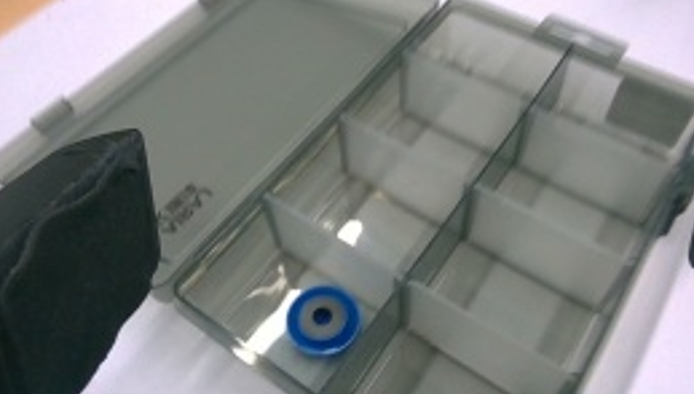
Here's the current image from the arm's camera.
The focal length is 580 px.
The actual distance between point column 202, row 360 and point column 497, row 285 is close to 12.2 centimeters.
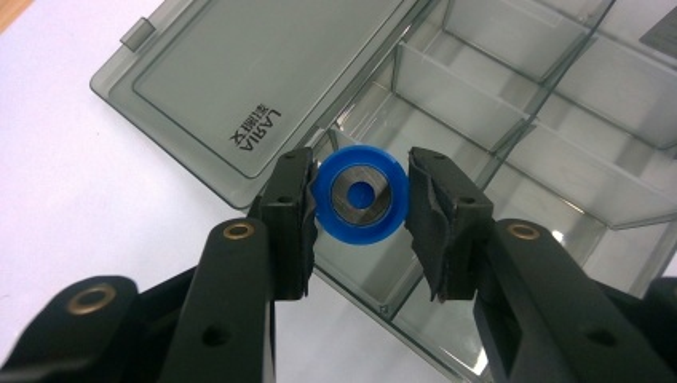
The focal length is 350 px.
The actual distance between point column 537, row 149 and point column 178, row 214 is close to 17.8 centimeters.
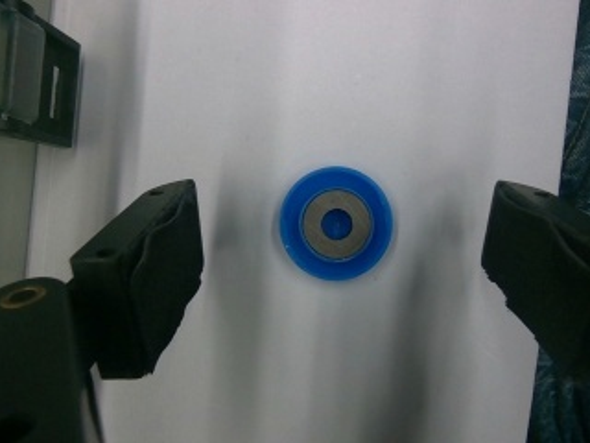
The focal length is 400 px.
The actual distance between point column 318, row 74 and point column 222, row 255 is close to 5.6 centimeters.
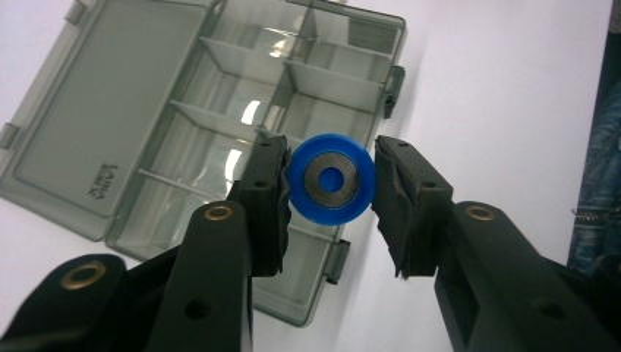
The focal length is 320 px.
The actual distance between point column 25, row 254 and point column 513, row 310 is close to 30.9 centimeters.
